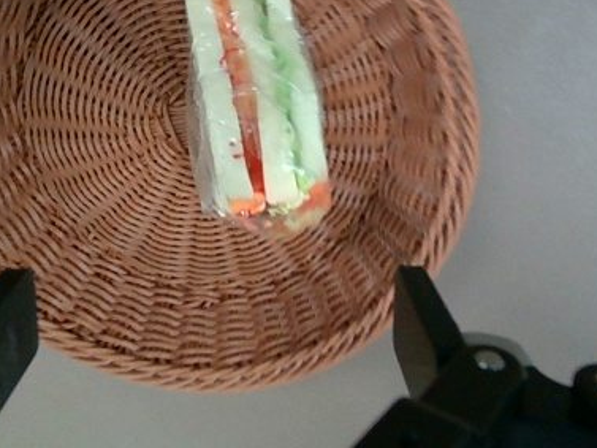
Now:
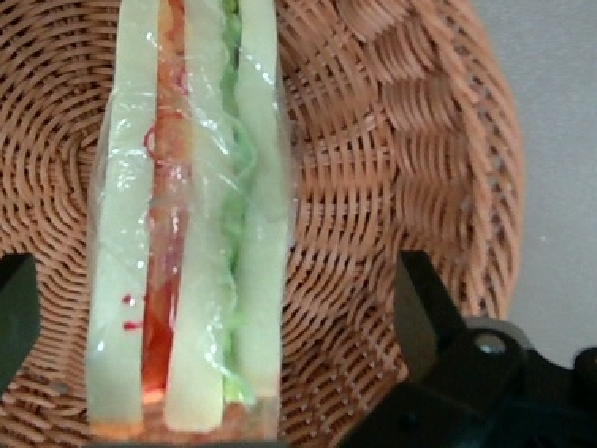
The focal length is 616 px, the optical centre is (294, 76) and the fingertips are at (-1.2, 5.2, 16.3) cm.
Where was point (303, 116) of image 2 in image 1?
[317, 50]
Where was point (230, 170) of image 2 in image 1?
[276, 70]
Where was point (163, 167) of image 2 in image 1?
[235, 76]
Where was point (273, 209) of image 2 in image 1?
[306, 87]
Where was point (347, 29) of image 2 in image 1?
out of view
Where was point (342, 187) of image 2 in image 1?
[355, 95]
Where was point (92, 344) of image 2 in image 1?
[216, 167]
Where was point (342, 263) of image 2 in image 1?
[366, 152]
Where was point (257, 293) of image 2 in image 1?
[305, 130]
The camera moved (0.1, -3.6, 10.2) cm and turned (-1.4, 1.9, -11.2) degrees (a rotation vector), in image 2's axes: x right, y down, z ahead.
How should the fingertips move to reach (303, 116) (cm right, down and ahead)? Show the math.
In image 1: (317, 50)
Lens distortion: small
With the camera's turn undone = (317, 50) rotated by (1.4, -1.9, 11.2) degrees = (303, 38)
Disparity in y = 38 - 116 = -78 px
Pixels from centre = 38 - 76 = -38 px
Depth = (focal length · move down - pixels from centre · move ahead) / disparity = (616 · (-3.6) - (-38) · 10.2) / (-78) = (-2217.6 - (-387.6)) / (-78) = -1830 / (-78) = 23.5 cm
Right of the camera = (x - centre x) · depth / focal length = (303 - 294) · 23.5 / 616 = 0.3 cm
Down from the camera = (y - centre y) · depth / focal length = (116 - 76) · 23.5 / 616 = 1.5 cm
From the fingertips = (right, down, depth) - fingertips = (0.3, 1.5, 23.5) - (-1.2, 5.2, 16.3) = (1.5, -3.7, 7.2) cm
Would the fingertips close on that exact spot? no
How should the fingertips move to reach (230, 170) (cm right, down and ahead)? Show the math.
In image 1: (276, 70)
Lens distortion: small
With the camera's turn undone = (276, 70) rotated by (1.4, -1.9, 11.2) degrees = (259, 50)
Disparity in y = 50 - 170 = -120 px
Pixels from centre = 50 - 76 = -26 px
Depth = (focal length · move down - pixels from centre · move ahead) / disparity = (616 · (-3.6) - (-26) · 10.2) / (-120) = (-2217.6 - (-265.2)) / (-120) = -1952.4 / (-120) = 16.3 cm
Right of the camera = (x - centre x) · depth / focal length = (230 - 294) · 16.3 / 616 = -1.7 cm
Down from the camera = (y - centre y) · depth / focal length = (170 - 76) · 16.3 / 616 = 2.5 cm
From the fingertips = (right, down, depth) - fingertips = (-1.7, 2.5, 16.3) - (-1.2, 5.2, 16.3) = (-0.5, -2.7, 0.0) cm
Would the fingertips close on that exact spot? no
